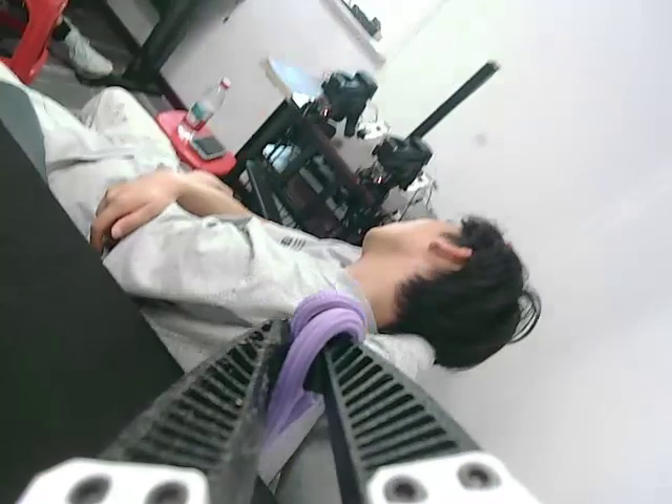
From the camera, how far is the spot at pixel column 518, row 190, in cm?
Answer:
It's about 221.0 centimeters away.
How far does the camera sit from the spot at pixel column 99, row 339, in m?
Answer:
Approximately 0.475 meters.
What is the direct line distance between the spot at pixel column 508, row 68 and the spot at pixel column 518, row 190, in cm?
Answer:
~55.8 centimeters
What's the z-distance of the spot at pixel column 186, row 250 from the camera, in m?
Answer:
Looks like 0.603 meters.
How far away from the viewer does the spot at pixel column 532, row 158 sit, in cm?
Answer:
About 217.9 centimeters.
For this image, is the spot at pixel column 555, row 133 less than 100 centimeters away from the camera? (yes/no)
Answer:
No.
